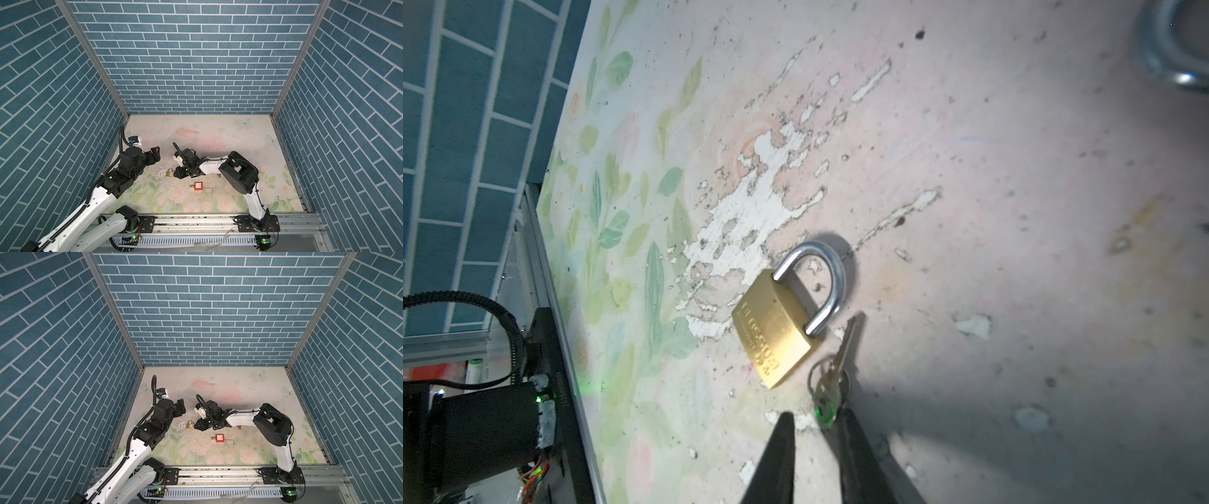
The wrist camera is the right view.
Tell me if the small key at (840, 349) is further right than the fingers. Yes.
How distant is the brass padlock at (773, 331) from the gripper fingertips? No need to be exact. Approx. 3 centimeters.
